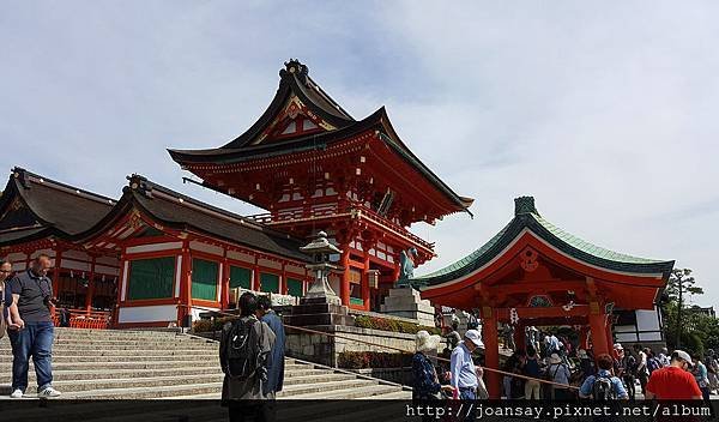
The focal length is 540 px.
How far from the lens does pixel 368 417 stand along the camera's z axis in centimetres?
891

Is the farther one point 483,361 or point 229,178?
point 229,178

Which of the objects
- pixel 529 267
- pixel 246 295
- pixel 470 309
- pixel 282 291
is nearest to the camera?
pixel 246 295

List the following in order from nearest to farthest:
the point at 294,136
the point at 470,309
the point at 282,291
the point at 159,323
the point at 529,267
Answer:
1. the point at 529,267
2. the point at 470,309
3. the point at 159,323
4. the point at 282,291
5. the point at 294,136

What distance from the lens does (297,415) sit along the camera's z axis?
314 inches

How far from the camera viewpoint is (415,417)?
9.16 metres

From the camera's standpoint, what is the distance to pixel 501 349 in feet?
76.7

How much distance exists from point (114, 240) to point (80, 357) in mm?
11507

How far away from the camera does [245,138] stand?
29.0 meters

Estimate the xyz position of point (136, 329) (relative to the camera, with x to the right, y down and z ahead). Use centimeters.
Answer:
(-781, 412, 1900)

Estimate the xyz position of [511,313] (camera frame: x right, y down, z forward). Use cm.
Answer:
(335, 227, 1203)

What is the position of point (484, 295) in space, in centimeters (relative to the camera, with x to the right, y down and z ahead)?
(271, 183, 1179)

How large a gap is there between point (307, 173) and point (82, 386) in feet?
64.3

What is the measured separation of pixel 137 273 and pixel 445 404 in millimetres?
16784

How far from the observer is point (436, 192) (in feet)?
105

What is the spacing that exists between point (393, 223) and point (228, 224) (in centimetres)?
915

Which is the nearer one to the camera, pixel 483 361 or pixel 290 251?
pixel 483 361

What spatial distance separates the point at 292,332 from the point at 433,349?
8.17 m

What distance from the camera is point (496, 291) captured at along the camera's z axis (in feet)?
38.9

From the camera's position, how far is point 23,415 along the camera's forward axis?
5.72 m

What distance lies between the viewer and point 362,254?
26781mm

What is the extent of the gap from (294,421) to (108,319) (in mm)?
16857

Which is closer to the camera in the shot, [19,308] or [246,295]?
[246,295]
